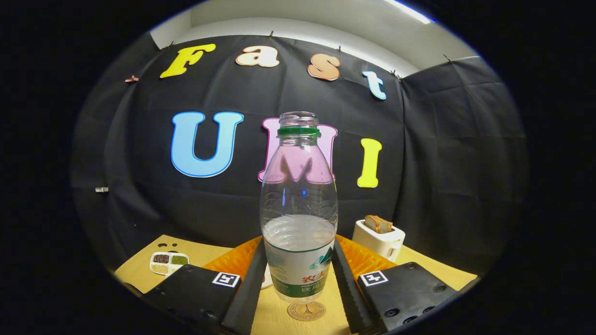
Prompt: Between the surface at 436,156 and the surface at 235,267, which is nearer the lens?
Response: The surface at 235,267

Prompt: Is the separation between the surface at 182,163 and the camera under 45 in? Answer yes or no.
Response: Yes

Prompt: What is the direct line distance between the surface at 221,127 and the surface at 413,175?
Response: 44.8 in

